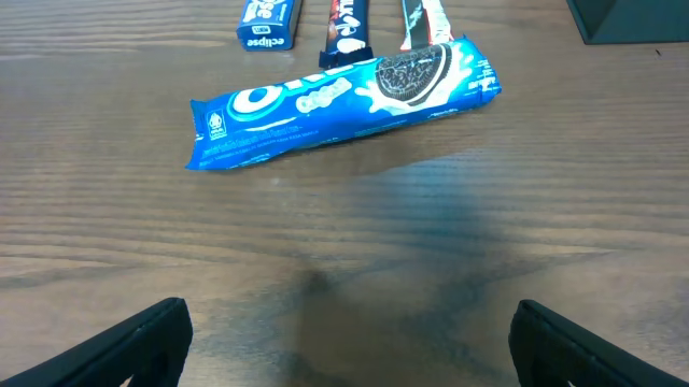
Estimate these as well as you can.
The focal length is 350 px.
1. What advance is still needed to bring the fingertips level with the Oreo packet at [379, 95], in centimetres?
12.7 centimetres
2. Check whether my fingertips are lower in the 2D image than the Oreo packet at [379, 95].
yes
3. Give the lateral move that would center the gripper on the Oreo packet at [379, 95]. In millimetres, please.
19 millimetres right
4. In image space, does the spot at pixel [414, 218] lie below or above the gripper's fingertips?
above
